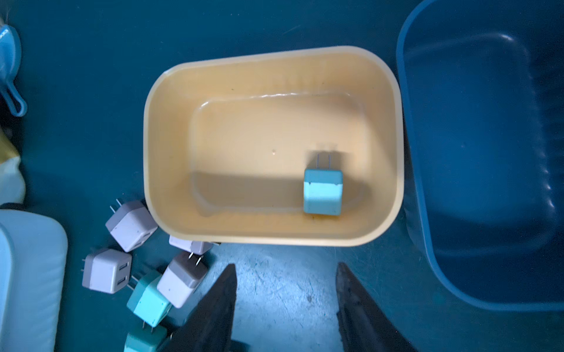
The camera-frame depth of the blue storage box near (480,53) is 21.4cm.
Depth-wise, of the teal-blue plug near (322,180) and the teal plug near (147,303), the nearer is the teal-blue plug.
